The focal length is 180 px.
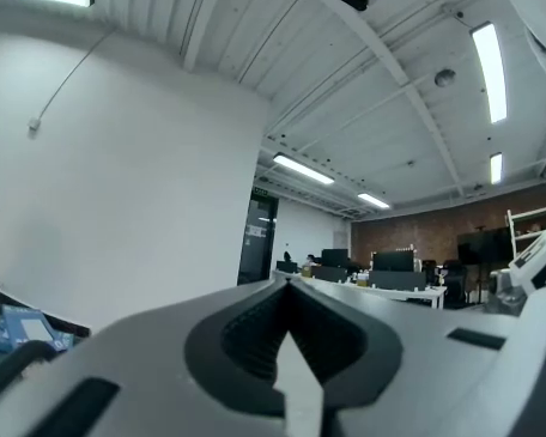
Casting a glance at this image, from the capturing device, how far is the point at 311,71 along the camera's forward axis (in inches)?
53.57

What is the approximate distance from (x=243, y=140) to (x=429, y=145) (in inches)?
105.59

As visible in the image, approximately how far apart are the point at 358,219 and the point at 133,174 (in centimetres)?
570.5

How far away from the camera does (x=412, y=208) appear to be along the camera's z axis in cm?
428.8

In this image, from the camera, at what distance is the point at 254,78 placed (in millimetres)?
1548

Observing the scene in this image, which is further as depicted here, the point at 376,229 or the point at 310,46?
the point at 376,229

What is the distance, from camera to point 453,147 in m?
1.876

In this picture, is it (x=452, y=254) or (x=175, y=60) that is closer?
(x=175, y=60)

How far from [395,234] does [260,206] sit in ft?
12.944

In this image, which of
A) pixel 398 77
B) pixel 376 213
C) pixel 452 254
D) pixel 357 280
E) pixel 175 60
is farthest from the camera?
pixel 376 213

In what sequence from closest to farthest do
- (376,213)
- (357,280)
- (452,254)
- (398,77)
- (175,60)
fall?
(398,77) < (175,60) < (357,280) < (452,254) < (376,213)

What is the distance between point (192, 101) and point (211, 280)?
149.8 cm

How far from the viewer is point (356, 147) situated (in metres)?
2.464

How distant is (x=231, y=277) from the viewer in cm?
143.0

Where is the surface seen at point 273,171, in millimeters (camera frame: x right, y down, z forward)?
(4, -906, 3428)

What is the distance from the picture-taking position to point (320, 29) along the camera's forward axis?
0.937m

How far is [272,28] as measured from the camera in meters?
0.995

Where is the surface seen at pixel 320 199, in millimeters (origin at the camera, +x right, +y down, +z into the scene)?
(1230, -487, 4575)

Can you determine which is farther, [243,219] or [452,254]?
[452,254]

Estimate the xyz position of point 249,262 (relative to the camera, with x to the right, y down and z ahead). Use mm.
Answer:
(-560, 1061, 4336)

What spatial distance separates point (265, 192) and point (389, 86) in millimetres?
3220

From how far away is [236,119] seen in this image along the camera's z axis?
5.124 ft

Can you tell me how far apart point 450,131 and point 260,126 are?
8.425 ft
